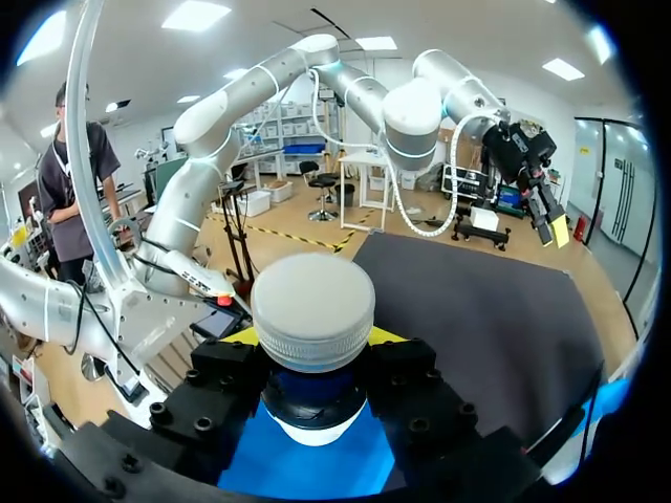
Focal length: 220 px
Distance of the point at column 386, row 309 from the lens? 34.7 cm.
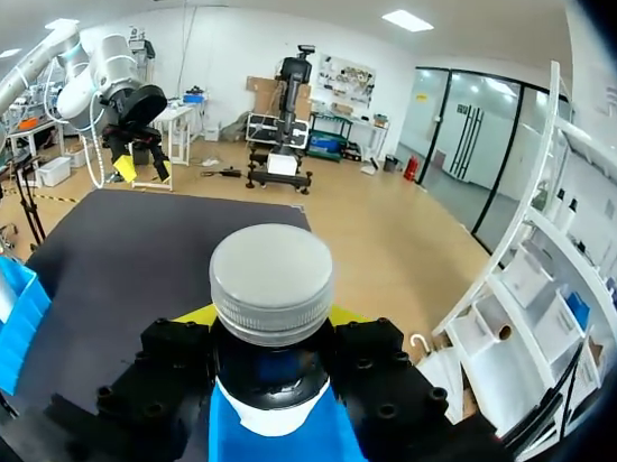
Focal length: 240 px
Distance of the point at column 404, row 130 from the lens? 444.0 cm.
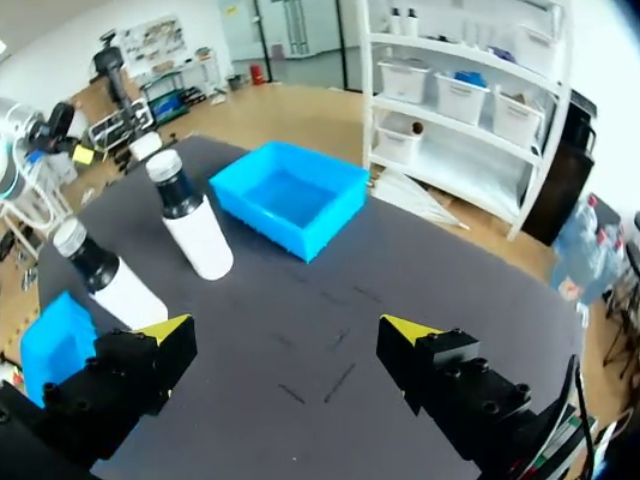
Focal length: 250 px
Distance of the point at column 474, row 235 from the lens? 127.1 cm.
